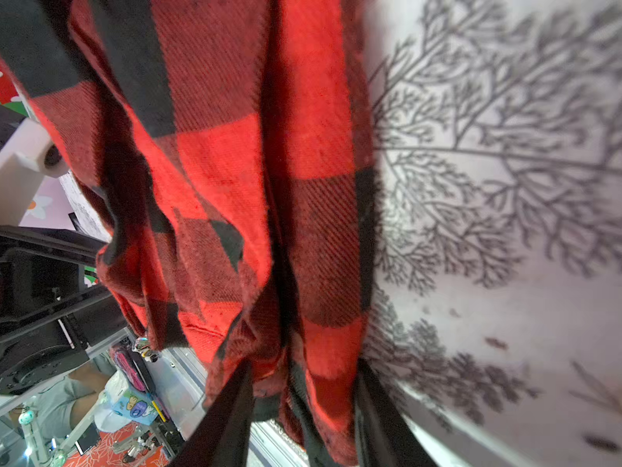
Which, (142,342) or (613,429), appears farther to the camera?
(142,342)

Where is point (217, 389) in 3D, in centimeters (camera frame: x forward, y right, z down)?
(9.7, -3.5, 5.4)

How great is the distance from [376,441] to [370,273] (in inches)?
1.57

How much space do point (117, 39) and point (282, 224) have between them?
0.198 feet

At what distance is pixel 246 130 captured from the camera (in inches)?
2.40

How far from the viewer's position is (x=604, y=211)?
4.2 cm

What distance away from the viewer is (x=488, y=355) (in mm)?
64

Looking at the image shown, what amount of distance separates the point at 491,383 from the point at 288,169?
70 mm

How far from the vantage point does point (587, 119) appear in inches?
1.55

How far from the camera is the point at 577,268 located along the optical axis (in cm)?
4.7

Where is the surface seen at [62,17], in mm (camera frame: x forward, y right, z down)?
(85, -84, -68)

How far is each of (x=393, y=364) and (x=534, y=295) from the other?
1.82 inches

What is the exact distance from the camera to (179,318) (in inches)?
5.79

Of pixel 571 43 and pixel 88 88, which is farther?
pixel 88 88

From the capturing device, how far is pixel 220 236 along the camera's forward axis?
97 millimetres

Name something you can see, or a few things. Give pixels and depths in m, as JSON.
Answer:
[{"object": "shirt", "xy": [224, 162], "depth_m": 0.066}]

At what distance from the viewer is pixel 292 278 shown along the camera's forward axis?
8.2 cm

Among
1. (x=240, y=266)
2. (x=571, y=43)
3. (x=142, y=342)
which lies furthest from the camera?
(x=142, y=342)
